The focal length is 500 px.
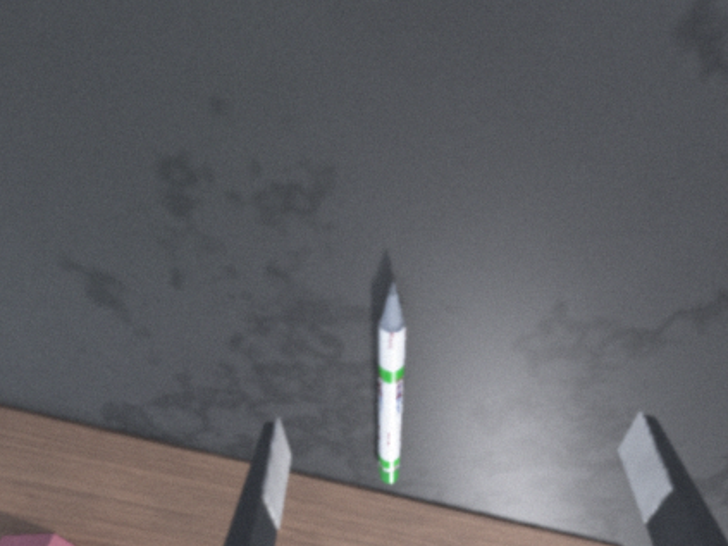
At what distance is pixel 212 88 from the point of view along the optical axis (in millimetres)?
130

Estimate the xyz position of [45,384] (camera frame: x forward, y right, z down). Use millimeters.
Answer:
(216, -131, 48)

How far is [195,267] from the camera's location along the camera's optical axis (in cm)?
16.7

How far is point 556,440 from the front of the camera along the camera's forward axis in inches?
8.34

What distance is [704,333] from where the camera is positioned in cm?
16.4

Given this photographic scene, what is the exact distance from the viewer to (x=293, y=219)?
152 mm

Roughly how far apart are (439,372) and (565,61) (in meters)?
0.12

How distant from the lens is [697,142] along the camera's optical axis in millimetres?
124

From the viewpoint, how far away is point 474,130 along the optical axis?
0.423 feet

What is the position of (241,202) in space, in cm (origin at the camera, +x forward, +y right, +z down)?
(15.0, -3.5, -2.0)

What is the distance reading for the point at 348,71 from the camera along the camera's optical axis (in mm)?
124

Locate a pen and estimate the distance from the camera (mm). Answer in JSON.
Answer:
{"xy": [391, 384], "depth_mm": 183}
